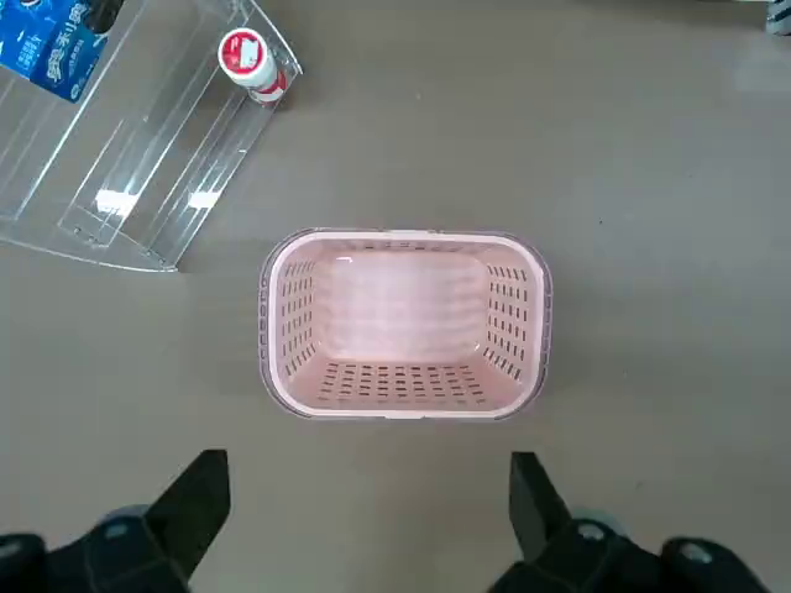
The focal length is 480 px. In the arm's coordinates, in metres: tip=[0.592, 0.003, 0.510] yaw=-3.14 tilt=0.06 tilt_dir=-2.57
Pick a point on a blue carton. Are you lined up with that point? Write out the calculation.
Blue carton: at (53, 47)
Going straight down, the gripper lands at: (378, 306)
Offset right in the picture ≈ -0.258 m
Offset up in the picture ≈ 0.235 m
Picture right, in the arm's axes = (cos(yaw), sin(yaw)) = (cos(-3.14), sin(-3.14)) = (-1.000, -0.002)
Picture up, in the arm's axes = (-sin(yaw), cos(yaw)) = (0.002, -1.000)
Move = offset right × picture right + offset up × picture up = -0.258 × (-1.000, -0.002) + 0.235 × (0.002, -1.000) = (0.258, -0.234) m
New position = tip + move = (0.592, 0.003) + (0.258, -0.234) = (0.850, -0.231) m
Length of the move = √(0.258² + (-0.234)²) = 0.348 m
Lined up (within 0.02 m)? 0.348 ≥ 0.02, so no
